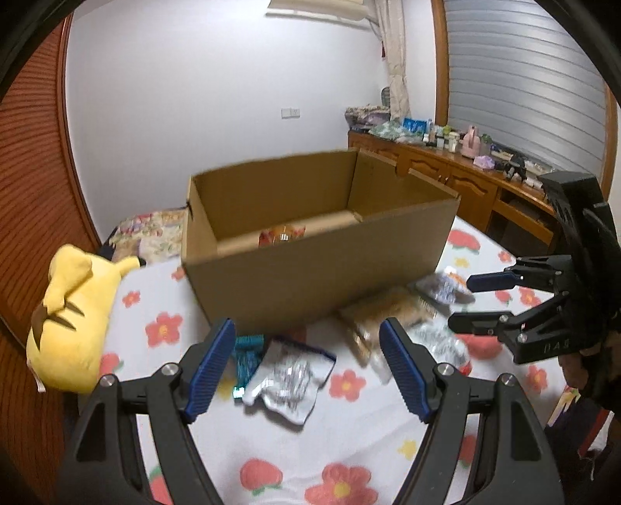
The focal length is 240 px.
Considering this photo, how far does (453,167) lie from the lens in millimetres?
1196

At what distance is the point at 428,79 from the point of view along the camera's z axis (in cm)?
138.3

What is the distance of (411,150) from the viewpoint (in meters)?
1.464

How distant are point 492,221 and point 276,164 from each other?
1.347 meters

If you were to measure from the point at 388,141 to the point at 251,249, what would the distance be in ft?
6.118

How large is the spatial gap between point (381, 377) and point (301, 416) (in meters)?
0.086

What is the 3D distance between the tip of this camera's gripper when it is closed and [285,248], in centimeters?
6.2

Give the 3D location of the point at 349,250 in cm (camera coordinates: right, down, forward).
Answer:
(3.6, -0.6, 20.6)

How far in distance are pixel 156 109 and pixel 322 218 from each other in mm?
1812

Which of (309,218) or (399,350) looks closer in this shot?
(399,350)

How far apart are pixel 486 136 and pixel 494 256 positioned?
1.404m

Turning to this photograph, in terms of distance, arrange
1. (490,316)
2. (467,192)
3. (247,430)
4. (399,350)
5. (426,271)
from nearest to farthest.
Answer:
1. (399,350)
2. (490,316)
3. (247,430)
4. (426,271)
5. (467,192)

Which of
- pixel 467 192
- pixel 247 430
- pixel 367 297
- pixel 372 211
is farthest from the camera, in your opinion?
pixel 467 192

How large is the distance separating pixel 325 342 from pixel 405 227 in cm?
14.3

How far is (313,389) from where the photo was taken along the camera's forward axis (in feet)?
0.613

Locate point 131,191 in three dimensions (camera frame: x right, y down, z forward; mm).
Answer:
(-1487, -554, 1540)

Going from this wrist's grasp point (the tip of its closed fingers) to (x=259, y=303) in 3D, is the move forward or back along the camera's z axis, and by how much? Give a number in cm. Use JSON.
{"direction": "forward", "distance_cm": 7.0}

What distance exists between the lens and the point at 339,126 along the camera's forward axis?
2021mm

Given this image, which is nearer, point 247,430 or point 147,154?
point 247,430

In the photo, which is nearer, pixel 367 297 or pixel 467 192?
pixel 367 297

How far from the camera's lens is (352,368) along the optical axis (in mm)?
214

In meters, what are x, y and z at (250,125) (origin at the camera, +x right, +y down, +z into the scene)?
(-0.476, -1.092, 1.718)

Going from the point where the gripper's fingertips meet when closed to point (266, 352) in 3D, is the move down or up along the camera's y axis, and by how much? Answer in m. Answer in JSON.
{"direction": "down", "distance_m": 0.059}

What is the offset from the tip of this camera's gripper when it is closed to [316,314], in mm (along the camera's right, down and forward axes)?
(9, 25, 116)

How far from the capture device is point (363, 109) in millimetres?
1773

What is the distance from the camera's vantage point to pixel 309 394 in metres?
0.182

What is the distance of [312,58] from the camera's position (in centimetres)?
153.7
